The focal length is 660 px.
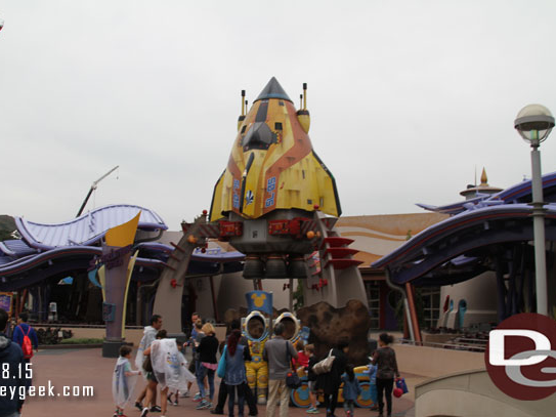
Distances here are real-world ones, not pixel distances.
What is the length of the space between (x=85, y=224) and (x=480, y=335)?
23.1 metres

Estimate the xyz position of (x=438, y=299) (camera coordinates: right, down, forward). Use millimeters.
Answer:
(8485, 4811, 34786)

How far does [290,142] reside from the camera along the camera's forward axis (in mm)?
22180

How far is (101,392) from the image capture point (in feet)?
43.9

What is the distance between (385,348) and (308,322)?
3113 millimetres

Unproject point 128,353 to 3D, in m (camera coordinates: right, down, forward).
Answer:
(-2.34, 2.27, 10.23)

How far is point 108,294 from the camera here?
2112 cm

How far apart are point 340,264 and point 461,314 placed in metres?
9.94

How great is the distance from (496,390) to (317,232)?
12875 mm

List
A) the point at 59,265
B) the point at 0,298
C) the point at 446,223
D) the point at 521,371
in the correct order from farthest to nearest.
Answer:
the point at 59,265 > the point at 0,298 > the point at 446,223 > the point at 521,371

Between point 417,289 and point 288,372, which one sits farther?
point 417,289

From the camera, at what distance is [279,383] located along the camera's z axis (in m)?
10.5

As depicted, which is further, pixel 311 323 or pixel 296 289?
pixel 296 289

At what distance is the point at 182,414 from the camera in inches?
454

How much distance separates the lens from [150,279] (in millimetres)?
31054

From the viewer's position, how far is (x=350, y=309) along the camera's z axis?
1410 cm

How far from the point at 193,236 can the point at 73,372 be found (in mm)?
7792

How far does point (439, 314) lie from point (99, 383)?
21.8 meters

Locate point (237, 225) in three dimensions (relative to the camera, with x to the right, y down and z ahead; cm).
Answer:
(-139, 59, 2228)

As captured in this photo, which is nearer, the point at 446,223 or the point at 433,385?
the point at 433,385

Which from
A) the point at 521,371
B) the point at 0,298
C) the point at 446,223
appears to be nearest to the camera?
the point at 521,371

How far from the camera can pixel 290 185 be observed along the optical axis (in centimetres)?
2163

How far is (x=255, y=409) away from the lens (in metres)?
11.2
